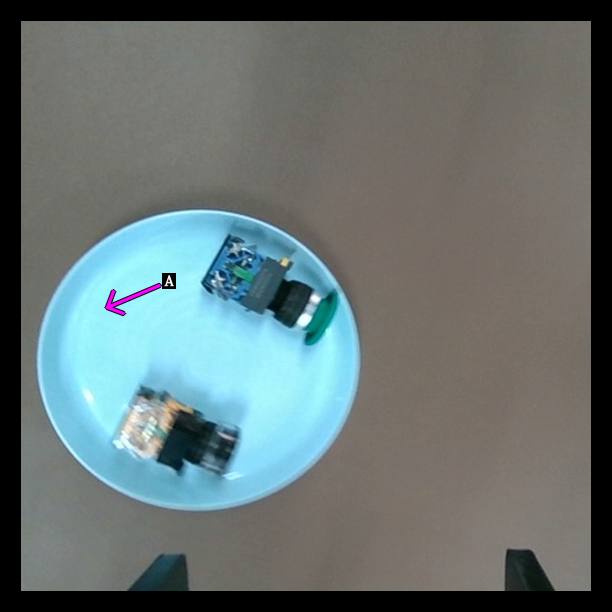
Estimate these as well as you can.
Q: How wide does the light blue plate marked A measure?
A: about 18 centimeters
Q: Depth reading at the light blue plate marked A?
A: about 31 centimeters
